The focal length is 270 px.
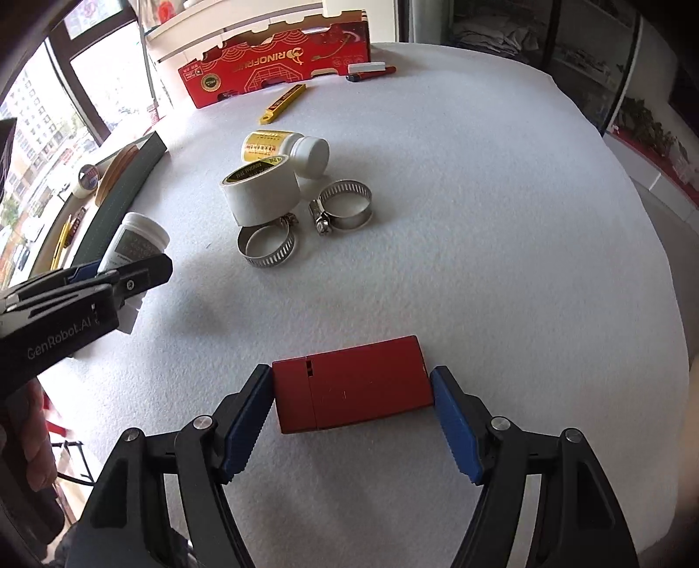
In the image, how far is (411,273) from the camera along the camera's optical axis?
0.481 ft

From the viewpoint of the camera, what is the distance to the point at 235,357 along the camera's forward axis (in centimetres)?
13.6

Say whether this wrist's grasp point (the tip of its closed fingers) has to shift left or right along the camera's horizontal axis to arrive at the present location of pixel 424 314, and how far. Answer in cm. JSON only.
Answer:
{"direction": "right", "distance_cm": 3.6}

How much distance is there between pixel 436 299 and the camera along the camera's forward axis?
0.14 metres

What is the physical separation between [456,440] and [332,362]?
60 mm

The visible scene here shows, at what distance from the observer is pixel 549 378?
0.373 ft

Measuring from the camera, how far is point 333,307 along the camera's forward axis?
14.3cm

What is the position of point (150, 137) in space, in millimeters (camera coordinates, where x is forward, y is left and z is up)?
(216, 250, 199)

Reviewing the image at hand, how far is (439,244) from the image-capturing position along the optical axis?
0.15 metres

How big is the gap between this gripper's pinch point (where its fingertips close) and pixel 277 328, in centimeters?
4.8

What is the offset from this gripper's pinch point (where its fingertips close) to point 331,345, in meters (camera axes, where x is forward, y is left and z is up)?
(0.005, 0.012, 0.013)

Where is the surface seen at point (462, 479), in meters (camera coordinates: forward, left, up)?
(0.100, -0.053, -0.086)

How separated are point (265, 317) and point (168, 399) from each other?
0.08 metres

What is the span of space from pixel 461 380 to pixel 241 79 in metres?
0.45

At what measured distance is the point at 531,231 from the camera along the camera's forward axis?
151 millimetres

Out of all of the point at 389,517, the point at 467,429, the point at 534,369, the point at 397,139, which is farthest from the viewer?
the point at 397,139

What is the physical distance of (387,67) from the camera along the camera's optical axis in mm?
267

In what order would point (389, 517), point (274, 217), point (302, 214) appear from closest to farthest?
1. point (389, 517)
2. point (274, 217)
3. point (302, 214)

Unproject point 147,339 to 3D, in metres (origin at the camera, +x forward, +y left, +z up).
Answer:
(0.146, 0.142, -0.028)

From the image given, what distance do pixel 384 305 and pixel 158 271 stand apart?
13.3cm

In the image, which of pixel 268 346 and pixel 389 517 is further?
pixel 268 346

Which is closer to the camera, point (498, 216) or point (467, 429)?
point (467, 429)

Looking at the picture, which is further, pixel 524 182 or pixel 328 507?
pixel 524 182

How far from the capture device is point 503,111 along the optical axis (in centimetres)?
22.1

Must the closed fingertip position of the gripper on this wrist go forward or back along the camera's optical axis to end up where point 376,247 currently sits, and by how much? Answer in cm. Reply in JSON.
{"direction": "forward", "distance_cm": 2.6}

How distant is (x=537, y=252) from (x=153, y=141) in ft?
1.35

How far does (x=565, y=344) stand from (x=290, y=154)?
0.21 metres
